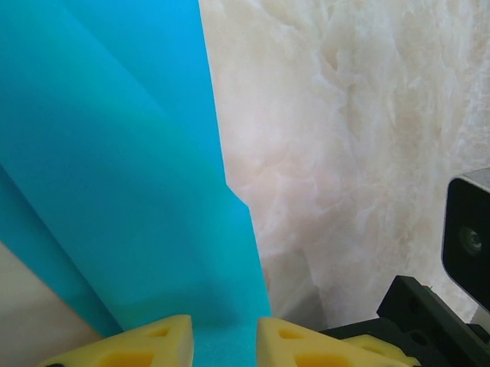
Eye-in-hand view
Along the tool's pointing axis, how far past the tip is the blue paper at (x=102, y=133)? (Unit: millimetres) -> About 9 mm along the axis.
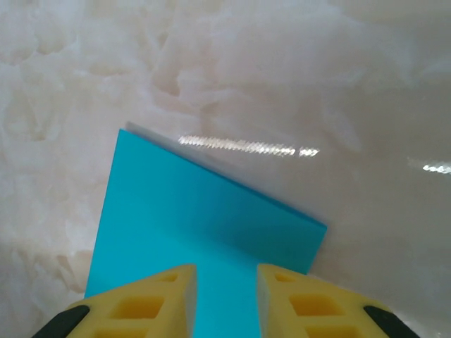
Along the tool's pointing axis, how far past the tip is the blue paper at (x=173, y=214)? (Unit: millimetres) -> About 29 mm along the axis.
